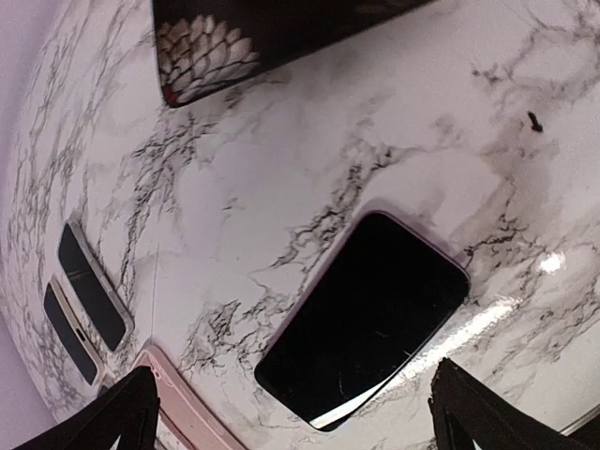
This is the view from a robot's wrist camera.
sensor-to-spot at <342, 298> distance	0.175m
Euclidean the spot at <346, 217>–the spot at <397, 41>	0.102m
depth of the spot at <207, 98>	0.210m
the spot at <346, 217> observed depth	0.177m
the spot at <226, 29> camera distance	0.184m
